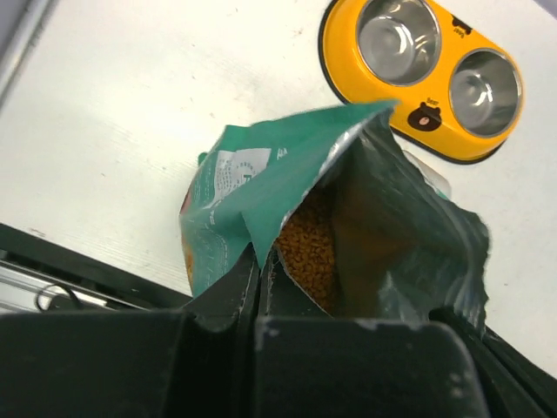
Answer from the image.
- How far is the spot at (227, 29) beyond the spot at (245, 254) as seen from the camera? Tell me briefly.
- 0.349 meters.
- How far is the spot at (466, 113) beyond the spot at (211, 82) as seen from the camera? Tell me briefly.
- 0.094 meters.
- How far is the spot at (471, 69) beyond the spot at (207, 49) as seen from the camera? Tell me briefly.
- 0.076 meters.
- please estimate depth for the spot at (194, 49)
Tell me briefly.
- 0.466 meters.
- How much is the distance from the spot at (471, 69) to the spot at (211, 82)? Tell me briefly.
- I get 0.415 meters.
